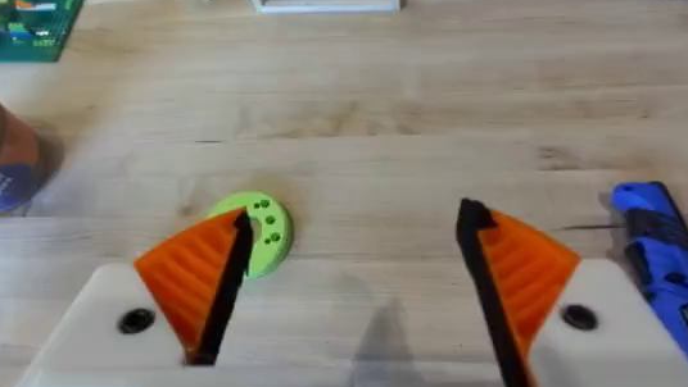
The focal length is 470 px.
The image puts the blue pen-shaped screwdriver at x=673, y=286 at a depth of 38.1 centimetres.
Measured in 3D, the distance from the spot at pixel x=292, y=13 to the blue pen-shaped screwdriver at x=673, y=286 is 50.2 centimetres.
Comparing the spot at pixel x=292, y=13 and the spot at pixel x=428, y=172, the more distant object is the spot at pixel x=292, y=13.
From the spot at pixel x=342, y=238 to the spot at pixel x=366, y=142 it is 11.2 centimetres.
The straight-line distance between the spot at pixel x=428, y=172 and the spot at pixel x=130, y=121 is 36.3 centimetres.
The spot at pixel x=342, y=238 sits 47.5 centimetres from the camera.
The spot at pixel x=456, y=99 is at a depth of 51.8 centimetres.
